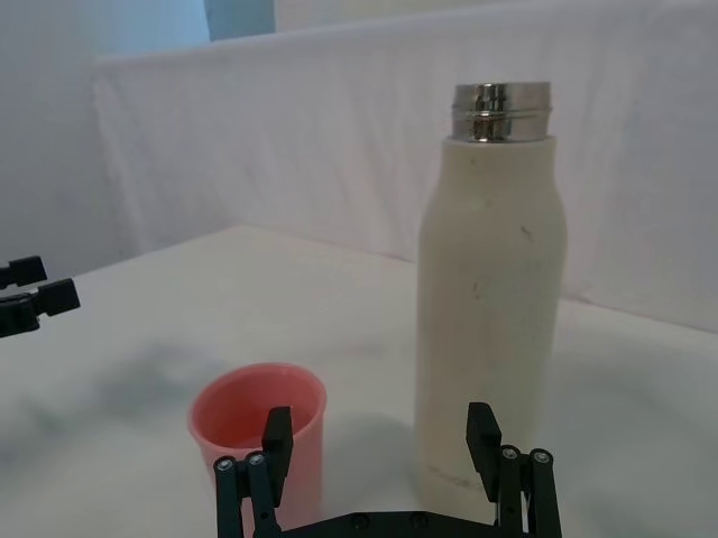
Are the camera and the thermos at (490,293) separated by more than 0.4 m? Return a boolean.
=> false
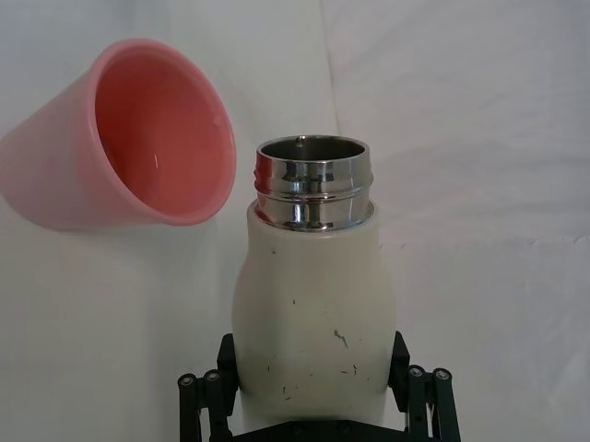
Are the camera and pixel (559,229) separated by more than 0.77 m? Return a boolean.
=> false
